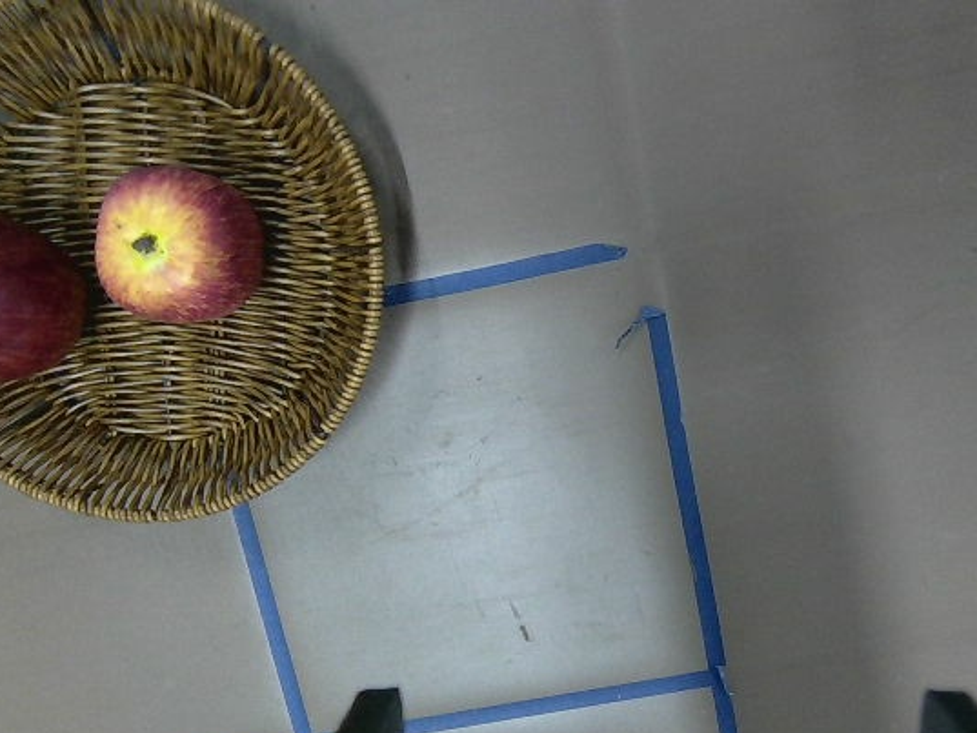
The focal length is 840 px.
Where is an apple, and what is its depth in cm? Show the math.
Location: (179, 231)
Edge pixels: (179, 166), (179, 322)
Span in pixels = 322 - 166 = 156 px
True span ~ 6.7 cm
Depth = focal length * true span / span in pixels = 840 * 6.7 / 156 = 36.1 cm
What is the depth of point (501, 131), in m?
0.409
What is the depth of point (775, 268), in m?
0.417
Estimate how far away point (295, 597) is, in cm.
45.5
